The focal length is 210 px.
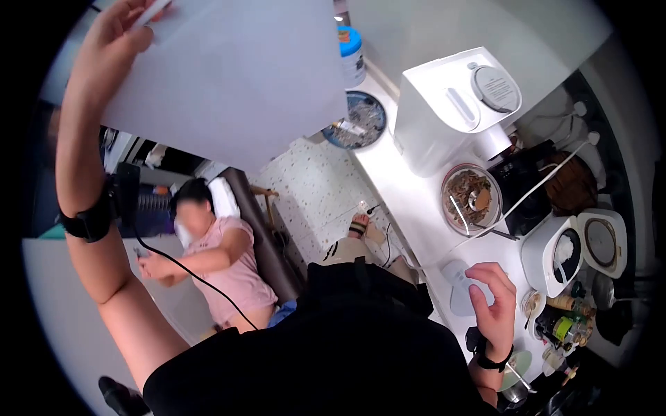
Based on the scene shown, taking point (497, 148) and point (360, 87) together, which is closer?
point (497, 148)

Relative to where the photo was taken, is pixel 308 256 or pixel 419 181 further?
pixel 308 256

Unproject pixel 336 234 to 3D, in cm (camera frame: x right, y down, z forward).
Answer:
(-6.3, 18.0, 145.5)

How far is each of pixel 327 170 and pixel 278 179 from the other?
394 millimetres

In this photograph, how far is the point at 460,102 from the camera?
269mm

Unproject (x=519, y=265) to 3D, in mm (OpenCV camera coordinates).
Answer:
(605, 201, 539)

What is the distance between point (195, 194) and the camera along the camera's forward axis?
0.86 m

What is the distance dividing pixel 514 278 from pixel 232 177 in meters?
1.30

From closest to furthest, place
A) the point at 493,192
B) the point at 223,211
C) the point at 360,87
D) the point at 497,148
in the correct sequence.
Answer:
1. the point at 497,148
2. the point at 493,192
3. the point at 360,87
4. the point at 223,211

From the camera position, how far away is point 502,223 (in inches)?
21.76

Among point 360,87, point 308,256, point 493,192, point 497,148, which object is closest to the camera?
point 497,148

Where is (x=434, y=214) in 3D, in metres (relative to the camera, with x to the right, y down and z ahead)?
(0.263, 0.020, 0.595)

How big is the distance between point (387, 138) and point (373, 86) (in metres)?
0.21

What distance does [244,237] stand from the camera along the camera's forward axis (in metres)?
0.83

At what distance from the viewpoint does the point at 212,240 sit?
0.78m

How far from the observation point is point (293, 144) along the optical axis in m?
1.61

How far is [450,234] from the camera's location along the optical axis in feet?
1.91

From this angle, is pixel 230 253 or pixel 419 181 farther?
pixel 230 253

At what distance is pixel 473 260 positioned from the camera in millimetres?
580

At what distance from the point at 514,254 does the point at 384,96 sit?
697mm

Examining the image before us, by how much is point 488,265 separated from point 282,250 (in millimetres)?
894

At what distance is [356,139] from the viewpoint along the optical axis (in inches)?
24.86

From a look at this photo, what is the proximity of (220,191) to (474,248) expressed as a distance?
1088 millimetres
